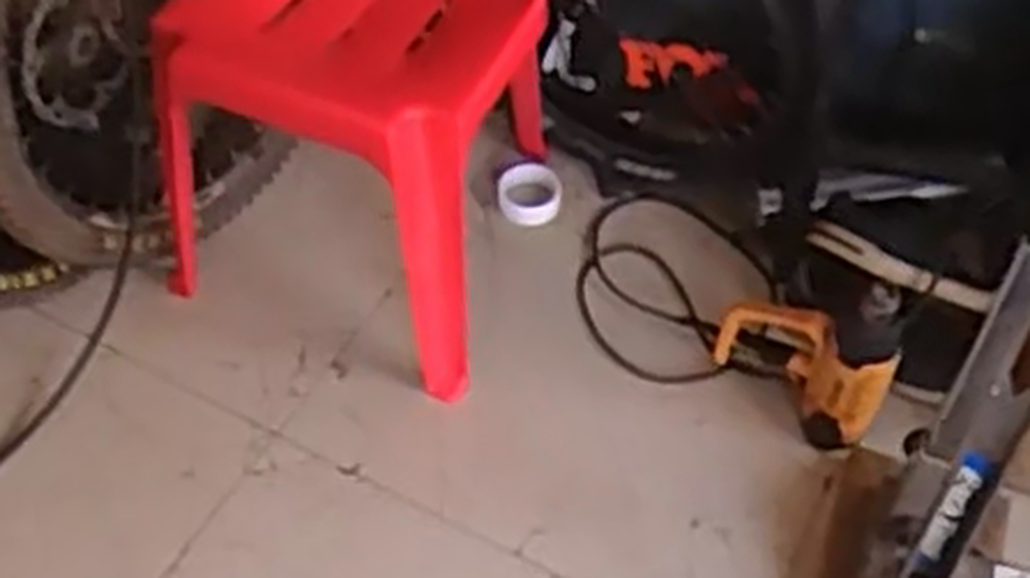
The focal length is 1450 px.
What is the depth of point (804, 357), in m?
1.616
